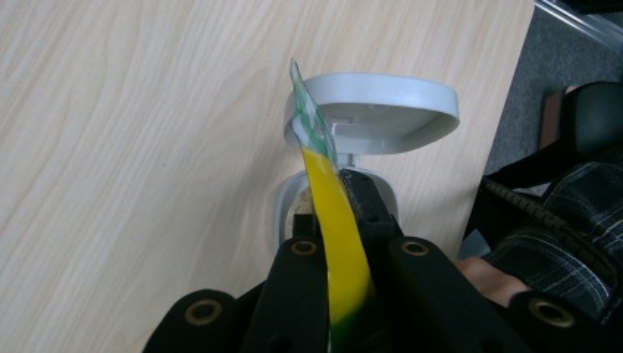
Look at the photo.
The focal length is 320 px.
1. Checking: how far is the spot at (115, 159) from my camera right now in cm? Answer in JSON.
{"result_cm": 26}
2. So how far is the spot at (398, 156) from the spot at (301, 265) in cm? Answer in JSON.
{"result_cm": 25}
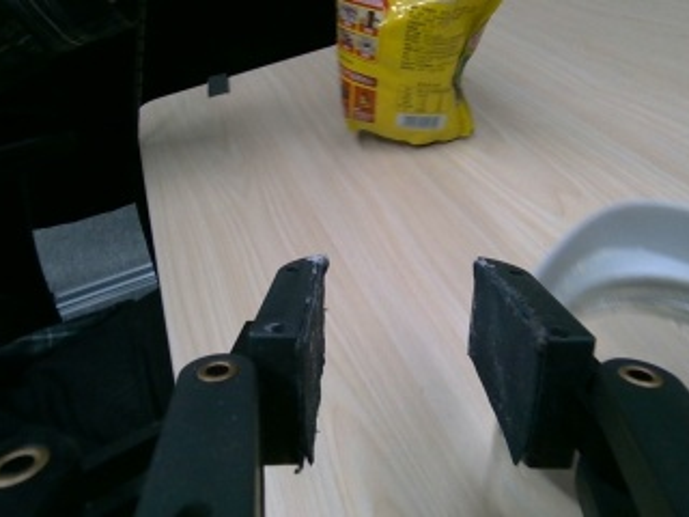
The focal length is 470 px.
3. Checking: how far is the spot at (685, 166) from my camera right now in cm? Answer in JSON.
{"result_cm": 29}
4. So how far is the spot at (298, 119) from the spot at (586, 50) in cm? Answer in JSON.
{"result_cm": 27}
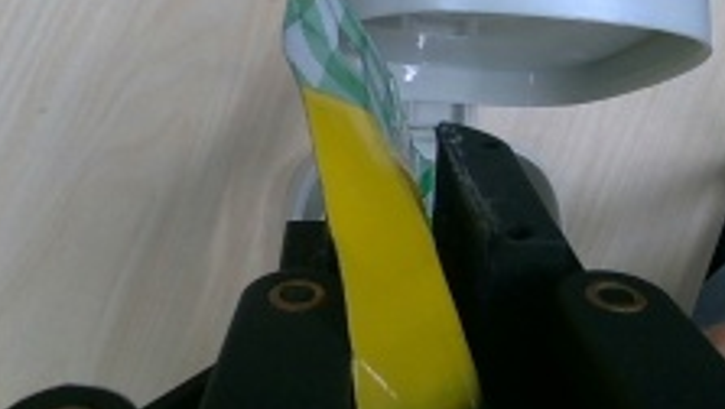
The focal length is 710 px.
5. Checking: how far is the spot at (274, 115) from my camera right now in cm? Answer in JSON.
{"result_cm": 28}
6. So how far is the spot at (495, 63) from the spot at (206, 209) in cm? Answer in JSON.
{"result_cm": 14}
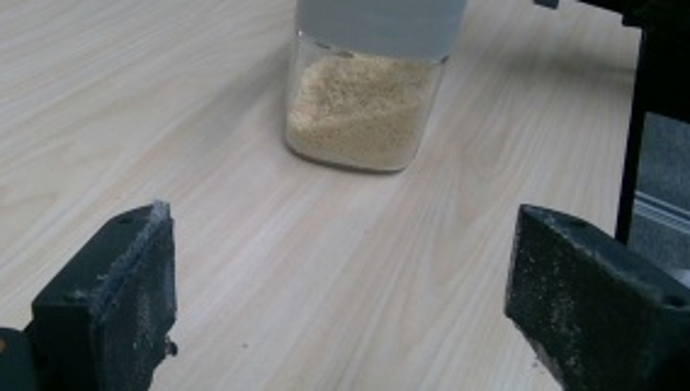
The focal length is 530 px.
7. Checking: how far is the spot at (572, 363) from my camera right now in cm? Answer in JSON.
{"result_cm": 9}
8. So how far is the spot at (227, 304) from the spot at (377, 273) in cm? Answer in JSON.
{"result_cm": 7}
